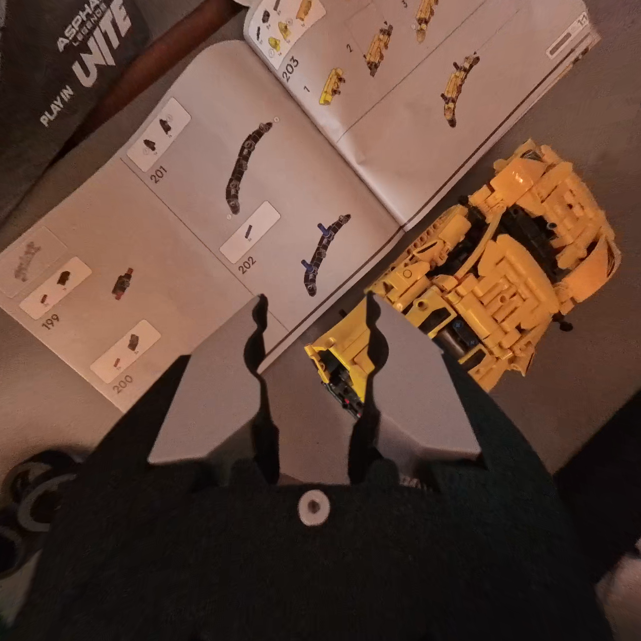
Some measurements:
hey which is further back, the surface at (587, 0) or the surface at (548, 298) surface at (587, 0)
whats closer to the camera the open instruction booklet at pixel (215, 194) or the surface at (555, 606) surface at (555, 606)
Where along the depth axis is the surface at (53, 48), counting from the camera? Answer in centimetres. 15.7
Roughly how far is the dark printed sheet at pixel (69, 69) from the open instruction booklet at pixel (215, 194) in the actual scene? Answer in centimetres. 10.6
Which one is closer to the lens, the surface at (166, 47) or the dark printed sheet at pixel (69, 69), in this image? dark printed sheet at pixel (69, 69)
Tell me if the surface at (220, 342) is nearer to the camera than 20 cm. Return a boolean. True
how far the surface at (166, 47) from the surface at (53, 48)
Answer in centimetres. 7.6
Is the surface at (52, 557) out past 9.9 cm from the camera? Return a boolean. False
